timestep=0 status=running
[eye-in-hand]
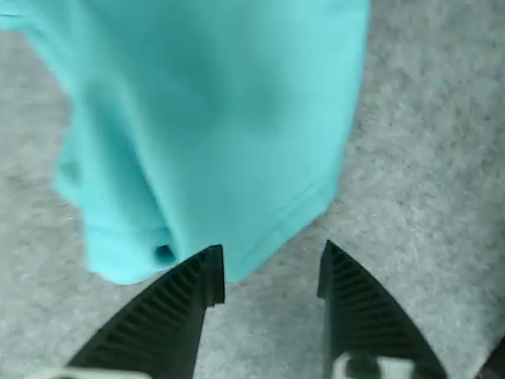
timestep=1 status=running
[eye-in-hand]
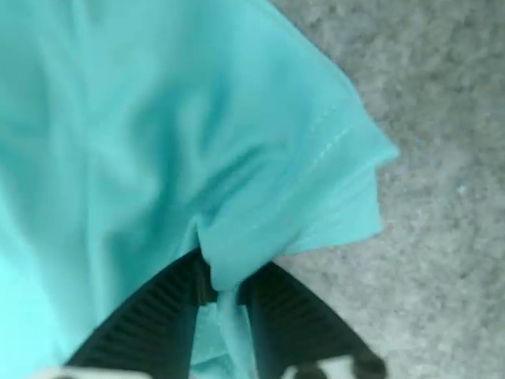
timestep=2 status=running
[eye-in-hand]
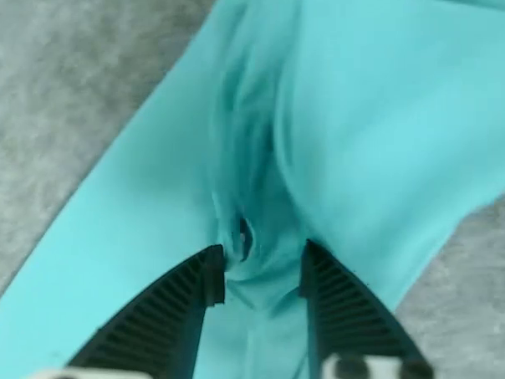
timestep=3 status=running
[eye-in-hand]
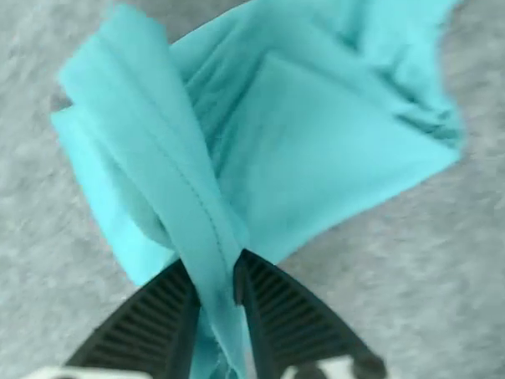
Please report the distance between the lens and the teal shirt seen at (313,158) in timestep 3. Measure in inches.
7.0 in from the camera.
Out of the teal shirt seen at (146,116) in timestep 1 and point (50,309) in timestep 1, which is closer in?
It looks like the teal shirt seen at (146,116) in timestep 1 is nearer.
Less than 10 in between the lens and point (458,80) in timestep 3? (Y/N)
Y
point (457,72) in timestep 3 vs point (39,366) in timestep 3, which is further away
Point (39,366) in timestep 3 is the farther one.
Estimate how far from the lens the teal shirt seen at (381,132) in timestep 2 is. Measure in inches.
4.9 in from the camera.
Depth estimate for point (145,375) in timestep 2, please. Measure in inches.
Approximately 3.1 in.
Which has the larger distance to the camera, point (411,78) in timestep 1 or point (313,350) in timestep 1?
Point (411,78) in timestep 1 is further.
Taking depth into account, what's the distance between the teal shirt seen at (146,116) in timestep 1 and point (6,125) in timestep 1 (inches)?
Around 1.8 in.
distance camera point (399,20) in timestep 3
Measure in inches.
6.5 in from the camera.
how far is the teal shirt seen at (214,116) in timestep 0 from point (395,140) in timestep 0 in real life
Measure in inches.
3.7 in
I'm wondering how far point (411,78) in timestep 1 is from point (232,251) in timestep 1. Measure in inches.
Roughly 2.9 in.
